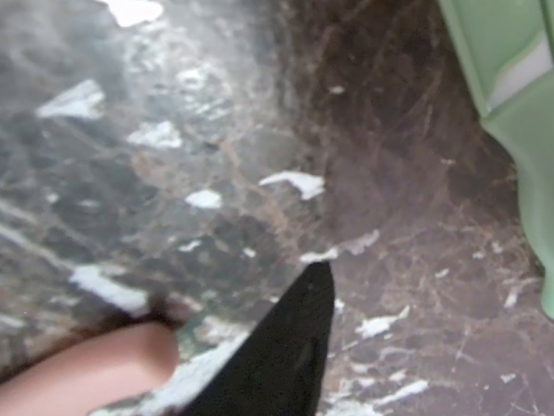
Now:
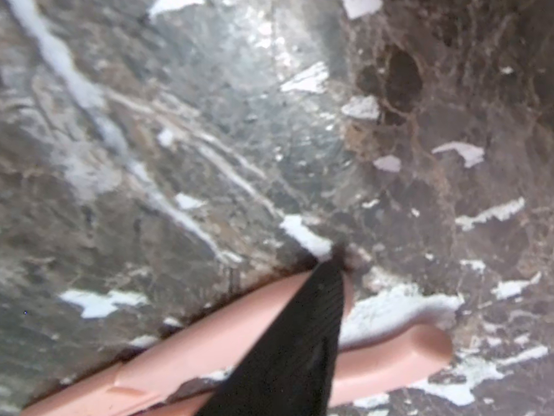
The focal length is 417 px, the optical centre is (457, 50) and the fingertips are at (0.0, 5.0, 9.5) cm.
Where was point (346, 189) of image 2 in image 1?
[153, 231]
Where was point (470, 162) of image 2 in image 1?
[308, 193]
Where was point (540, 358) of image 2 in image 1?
[421, 393]
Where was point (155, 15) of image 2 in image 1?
out of view
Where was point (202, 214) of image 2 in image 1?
out of view
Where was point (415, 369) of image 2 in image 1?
out of view
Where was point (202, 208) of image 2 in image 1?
out of view
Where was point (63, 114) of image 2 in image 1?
out of view
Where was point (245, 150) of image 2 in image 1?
out of view
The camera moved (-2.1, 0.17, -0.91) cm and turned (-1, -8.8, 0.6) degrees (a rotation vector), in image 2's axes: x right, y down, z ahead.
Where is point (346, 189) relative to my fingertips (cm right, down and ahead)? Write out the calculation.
Match in image 1: (153, 231)
Lens distortion: small
With the camera's turn undone = (153, 231) rotated by (1, 8.8, -0.6) degrees = (245, 209)
Disparity in x = 245 − 346 = -101 px
Pixels from centre = 245 − 457 = -212 px
Depth = (focal length × move right − pixels from centre × move ahead) / disparity = (417 × (-2.1) − (-212) × (-0.91)) / (-101) = (-875.7 − 192.92) / (-101) = -1068.62 / (-101) = 10.6 cm
Right of the camera ≈ -2.8 cm
Down from the camera ≈ 3.3 cm
From the fingertips = (right, down, depth) − fingertips = (-2.8, 3.3, 10.6) − (0.0, 5.0, 9.5) = (-2.8, -1.7, 1.1) cm
Between the fingers? no
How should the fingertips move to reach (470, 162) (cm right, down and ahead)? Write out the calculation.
Match in image 1: (308, 193)
Lens distortion: small
With the camera's turn undone = (308, 193) rotated by (1, 8.8, -0.6) degrees = (379, 180)
Disparity in x = 379 − 470 = -91 px
Pixels from centre = 379 − 457 = -78 px
Depth = (focal length × move right − pixels from centre × move ahead) / disparity = (417 × (-2.1) − (-78) × (-0.91)) / (-91) = (-875.7 − 70.98) / (-91) = -946.68 / (-91) = 10.4 cm
Right of the camera ≈ 0.3 cm
Down from the camera ≈ 2.6 cm
From the fingertips = (right, down, depth) − fingertips = (0.3, 2.6, 10.4) − (0.0, 5.0, 9.5) = (0.3, -2.4, 0.9) cm
Between the fingers? no
